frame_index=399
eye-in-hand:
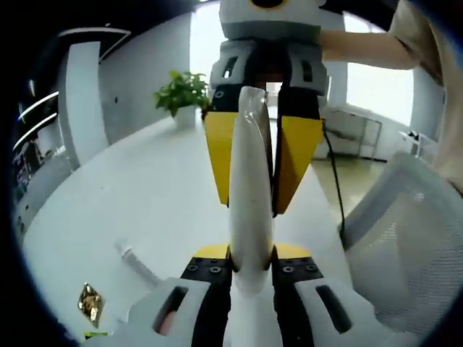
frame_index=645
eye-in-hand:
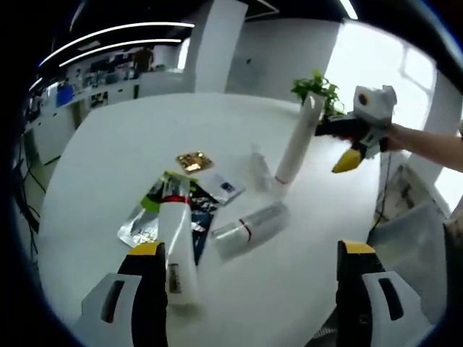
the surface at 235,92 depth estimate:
301.3 centimeters
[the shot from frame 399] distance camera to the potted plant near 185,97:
68.3 centimeters
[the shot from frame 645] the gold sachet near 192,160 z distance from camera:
30.6 centimeters
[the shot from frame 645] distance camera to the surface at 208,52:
185.6 centimeters
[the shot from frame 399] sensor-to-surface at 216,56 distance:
167.3 centimeters
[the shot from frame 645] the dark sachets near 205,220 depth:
20.5 centimeters
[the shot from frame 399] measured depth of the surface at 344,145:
193.3 centimeters
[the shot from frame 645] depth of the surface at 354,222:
26.4 centimeters
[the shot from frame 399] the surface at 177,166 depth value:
40.7 centimeters
